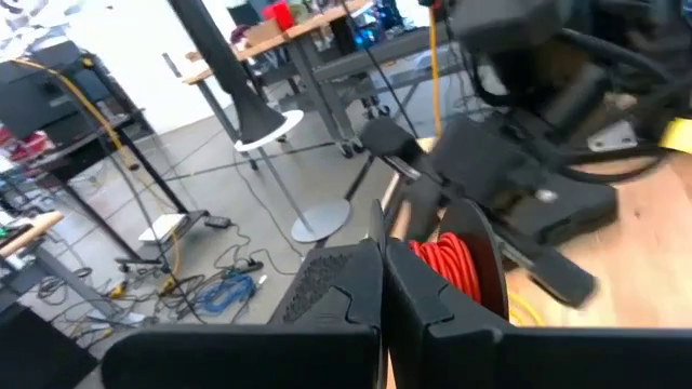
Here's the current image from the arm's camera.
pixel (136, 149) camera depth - 2.3 m
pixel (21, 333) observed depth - 1.6 m
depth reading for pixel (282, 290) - 1.7 m
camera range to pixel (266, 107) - 1.8 m
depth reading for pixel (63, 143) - 2.0 m
